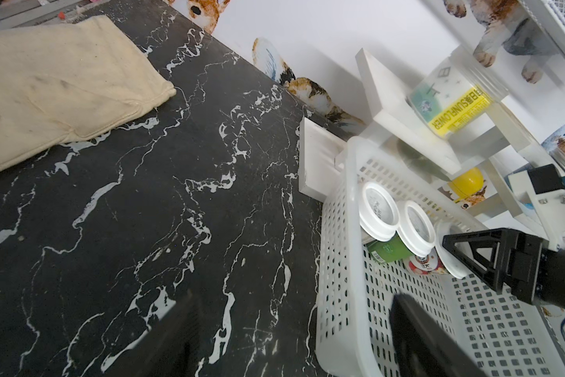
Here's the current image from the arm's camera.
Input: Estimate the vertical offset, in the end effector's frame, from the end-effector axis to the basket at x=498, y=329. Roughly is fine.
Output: 29 cm down.
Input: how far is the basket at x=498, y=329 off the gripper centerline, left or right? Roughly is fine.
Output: 29 cm right.
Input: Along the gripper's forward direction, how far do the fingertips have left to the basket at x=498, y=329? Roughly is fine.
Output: 17 cm.
